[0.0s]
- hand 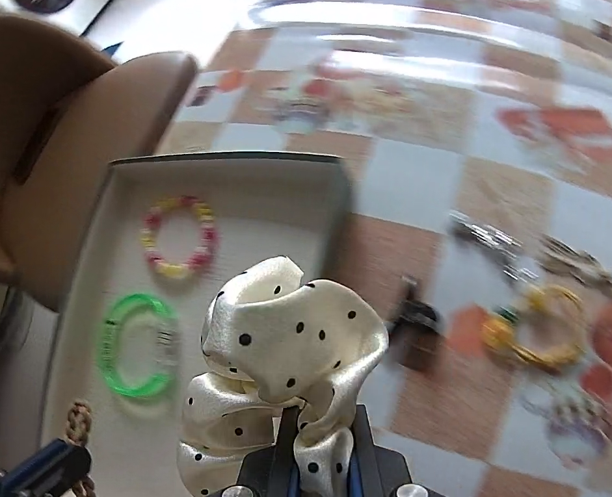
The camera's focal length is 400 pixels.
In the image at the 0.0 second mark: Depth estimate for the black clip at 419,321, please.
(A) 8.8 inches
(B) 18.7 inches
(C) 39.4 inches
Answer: (A) 8.8 inches
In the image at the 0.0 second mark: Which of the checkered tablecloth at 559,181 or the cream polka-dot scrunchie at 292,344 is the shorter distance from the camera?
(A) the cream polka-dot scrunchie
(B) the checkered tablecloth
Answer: (A) the cream polka-dot scrunchie
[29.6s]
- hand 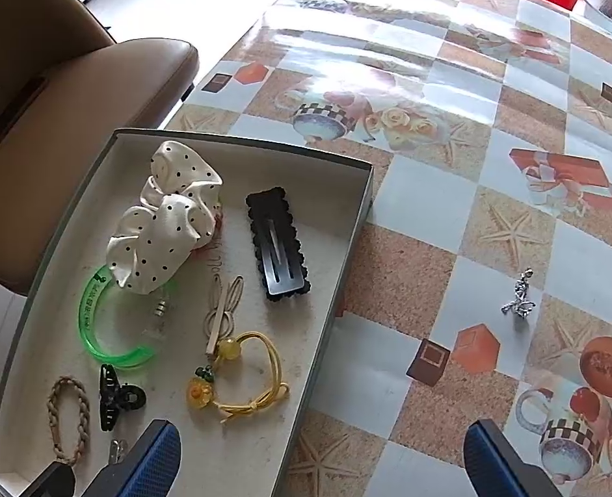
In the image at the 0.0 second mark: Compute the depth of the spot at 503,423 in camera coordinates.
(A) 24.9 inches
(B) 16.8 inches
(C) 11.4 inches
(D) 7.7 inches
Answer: (D) 7.7 inches
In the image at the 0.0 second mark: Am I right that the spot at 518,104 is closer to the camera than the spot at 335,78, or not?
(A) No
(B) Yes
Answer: (B) Yes
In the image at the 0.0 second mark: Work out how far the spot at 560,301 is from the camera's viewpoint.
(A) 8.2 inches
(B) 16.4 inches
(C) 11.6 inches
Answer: (A) 8.2 inches
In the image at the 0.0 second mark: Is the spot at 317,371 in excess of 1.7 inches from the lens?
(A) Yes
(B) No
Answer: (A) Yes
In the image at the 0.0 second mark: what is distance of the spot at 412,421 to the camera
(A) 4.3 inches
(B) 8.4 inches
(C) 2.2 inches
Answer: (B) 8.4 inches
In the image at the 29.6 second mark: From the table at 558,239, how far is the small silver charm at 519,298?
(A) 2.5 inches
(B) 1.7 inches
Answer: (A) 2.5 inches
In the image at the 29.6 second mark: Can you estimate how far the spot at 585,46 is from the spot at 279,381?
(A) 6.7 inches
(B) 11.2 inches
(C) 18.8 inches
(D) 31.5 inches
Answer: (C) 18.8 inches
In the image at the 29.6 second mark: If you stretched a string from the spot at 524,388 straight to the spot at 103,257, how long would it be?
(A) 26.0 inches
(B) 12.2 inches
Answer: (B) 12.2 inches
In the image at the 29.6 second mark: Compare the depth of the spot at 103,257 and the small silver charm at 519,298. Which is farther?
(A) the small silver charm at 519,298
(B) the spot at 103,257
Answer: (B) the spot at 103,257
